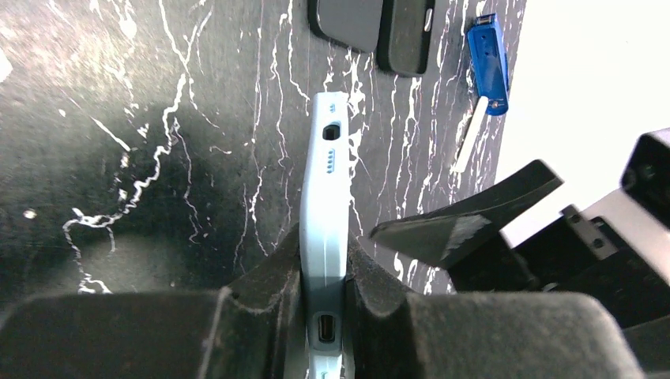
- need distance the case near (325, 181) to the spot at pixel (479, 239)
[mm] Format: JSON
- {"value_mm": 181}
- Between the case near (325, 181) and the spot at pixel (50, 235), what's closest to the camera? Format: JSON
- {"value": "case near (325, 181)"}
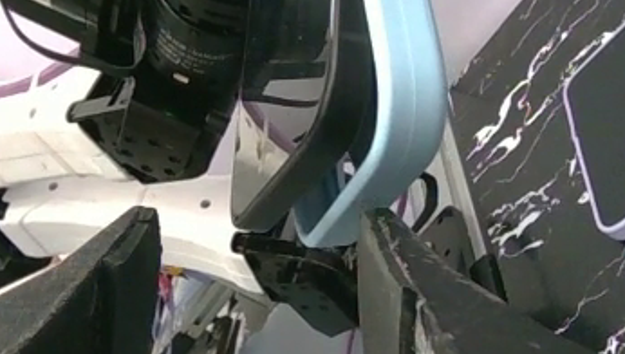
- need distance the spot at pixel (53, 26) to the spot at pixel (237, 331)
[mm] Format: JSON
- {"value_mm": 618}
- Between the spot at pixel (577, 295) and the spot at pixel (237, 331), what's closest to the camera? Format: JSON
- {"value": "spot at pixel (577, 295)"}
